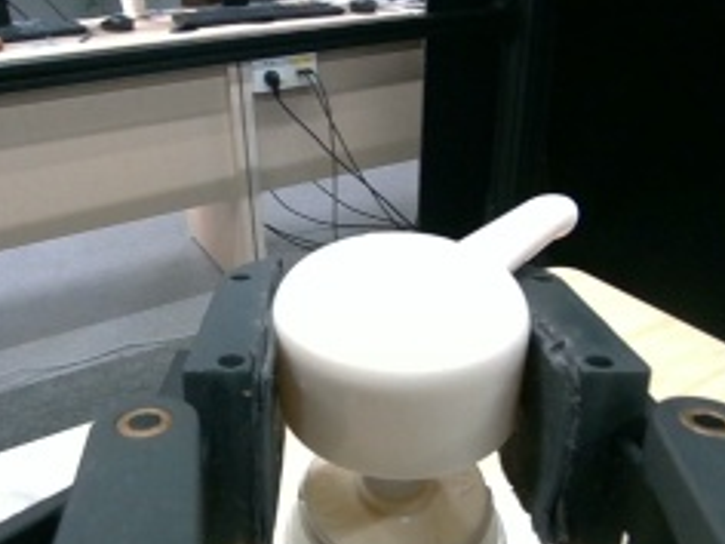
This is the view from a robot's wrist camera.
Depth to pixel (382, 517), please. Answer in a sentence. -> The picture puts pixel (382, 517) at a depth of 0.3 ft.
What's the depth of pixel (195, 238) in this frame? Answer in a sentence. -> From where the picture was taken, pixel (195, 238) is about 7.6 ft away.
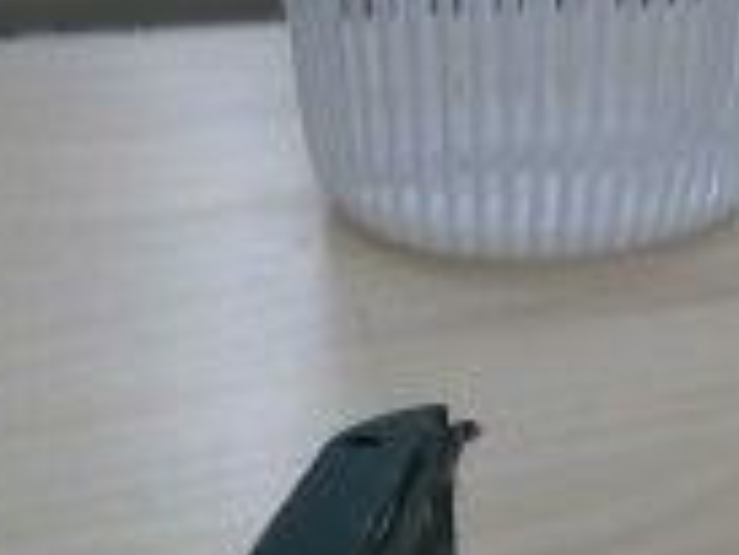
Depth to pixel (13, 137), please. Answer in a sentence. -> The picture puts pixel (13, 137) at a depth of 1.3 ft.
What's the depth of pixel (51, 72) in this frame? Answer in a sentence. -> From where the picture was taken, pixel (51, 72) is about 1.5 ft away.
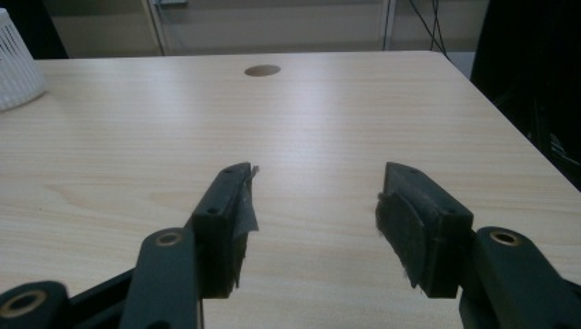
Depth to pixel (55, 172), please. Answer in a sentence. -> The picture puts pixel (55, 172) at a depth of 0.8 ft.
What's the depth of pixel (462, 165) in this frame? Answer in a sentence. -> From where the picture was taken, pixel (462, 165) is about 0.7 ft away.
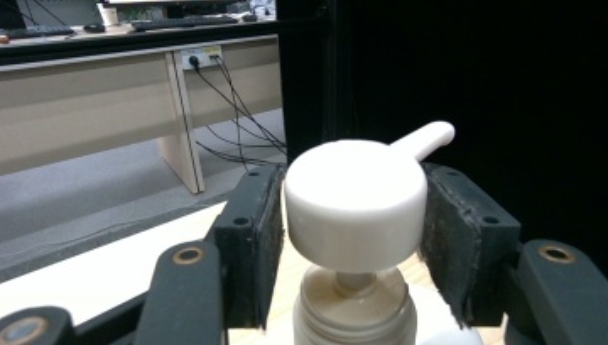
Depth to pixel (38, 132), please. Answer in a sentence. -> The picture puts pixel (38, 132) at a depth of 4.5 ft.
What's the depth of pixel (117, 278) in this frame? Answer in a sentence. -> From where the picture was taken, pixel (117, 278) is about 1.4 ft away.
